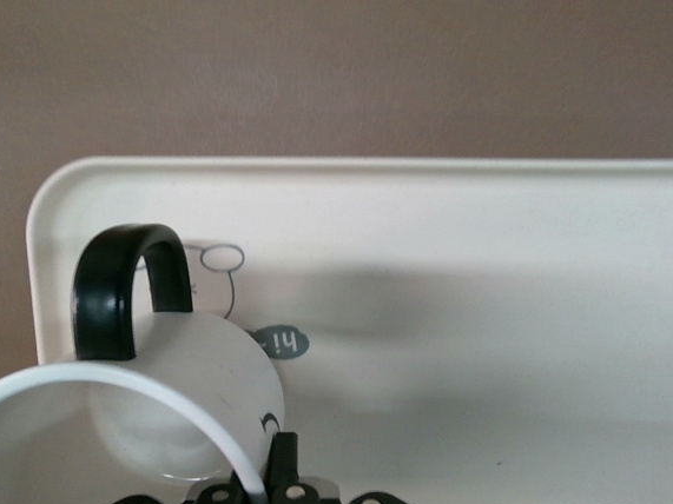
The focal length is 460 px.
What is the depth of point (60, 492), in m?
0.164
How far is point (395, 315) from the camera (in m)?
0.202
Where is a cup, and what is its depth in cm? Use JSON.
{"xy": [132, 423], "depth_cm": 19.2}
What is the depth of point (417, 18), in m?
0.184
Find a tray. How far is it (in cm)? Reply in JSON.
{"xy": [462, 318], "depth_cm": 20.1}
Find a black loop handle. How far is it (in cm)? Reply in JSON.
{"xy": [103, 282], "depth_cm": 12.1}
